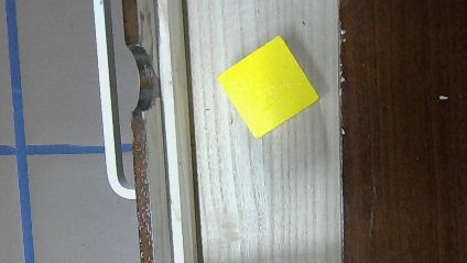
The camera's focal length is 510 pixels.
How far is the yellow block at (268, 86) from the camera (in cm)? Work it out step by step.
Physical size ≈ 5.0 cm
Endpoints: (236, 107), (300, 66)
Size in the image = √((300 − 236)² + (107 − 66)²) = 76 px
Depth = focal length × physical size ÷ size in the image = 510 × 5.0 ÷ 76 = 33.6 cm
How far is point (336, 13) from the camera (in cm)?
37.5
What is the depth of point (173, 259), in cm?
36.0
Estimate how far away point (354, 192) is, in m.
0.302
